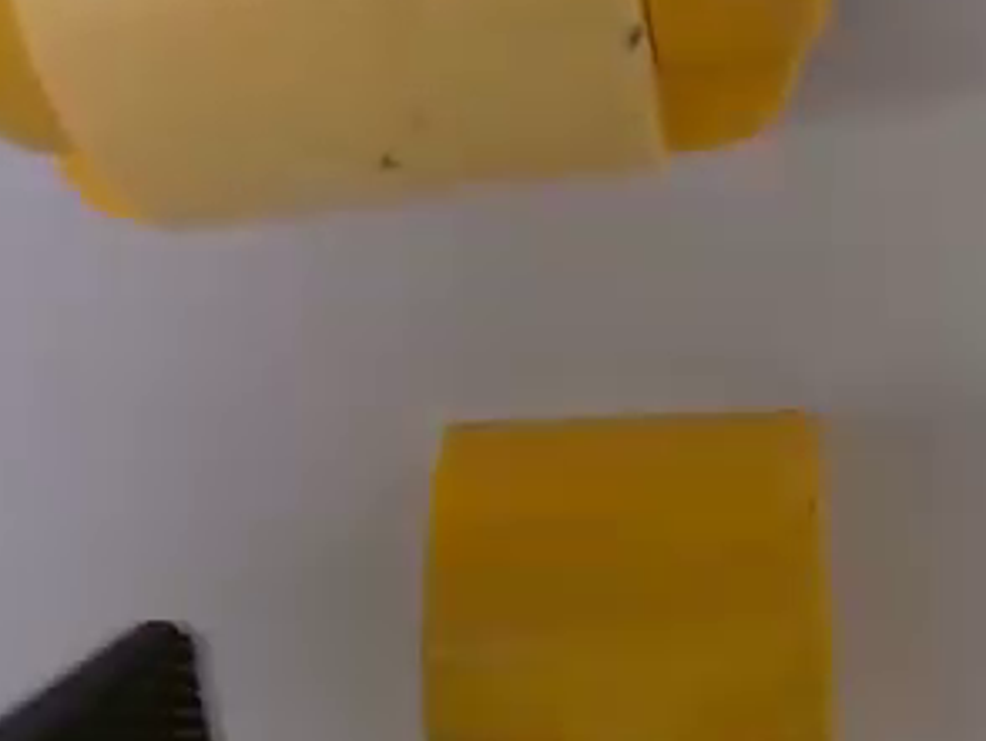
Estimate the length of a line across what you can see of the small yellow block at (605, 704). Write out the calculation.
Real span ≈ 3.0 cm
Opposite edges: (424, 704), (830, 704)
Span in pixels = 830 - 424 = 406 px
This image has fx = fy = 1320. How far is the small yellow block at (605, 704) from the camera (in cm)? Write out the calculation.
Distance from the camera = focal length * real span / span in pixels = 1320 * 3.0 / 406 = 9.8 cm
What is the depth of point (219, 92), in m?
0.07
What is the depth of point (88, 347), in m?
0.11
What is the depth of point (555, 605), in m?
0.10
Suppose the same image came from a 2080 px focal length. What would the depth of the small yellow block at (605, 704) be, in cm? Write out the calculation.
Distance from the camera = focal length * real span / span in pixels = 2080 * 3.0 / 406 = 15.4 cm
